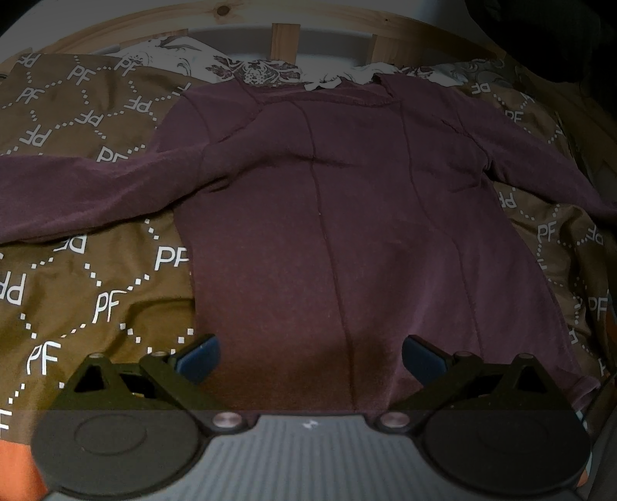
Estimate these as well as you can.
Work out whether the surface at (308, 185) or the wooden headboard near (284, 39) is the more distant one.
the wooden headboard near (284, 39)
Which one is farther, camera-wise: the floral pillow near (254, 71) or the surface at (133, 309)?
the floral pillow near (254, 71)
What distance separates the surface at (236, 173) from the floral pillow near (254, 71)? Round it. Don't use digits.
twenty-six centimetres
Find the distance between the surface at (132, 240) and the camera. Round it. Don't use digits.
twenty-one centimetres
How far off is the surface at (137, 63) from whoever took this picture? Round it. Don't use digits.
twenty-six centimetres
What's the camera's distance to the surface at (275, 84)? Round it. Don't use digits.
thirty-five centimetres
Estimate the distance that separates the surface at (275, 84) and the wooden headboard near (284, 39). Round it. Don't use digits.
thirteen centimetres
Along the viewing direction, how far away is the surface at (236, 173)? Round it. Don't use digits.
twenty-four centimetres
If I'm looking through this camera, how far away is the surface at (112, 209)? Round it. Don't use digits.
nineteen centimetres
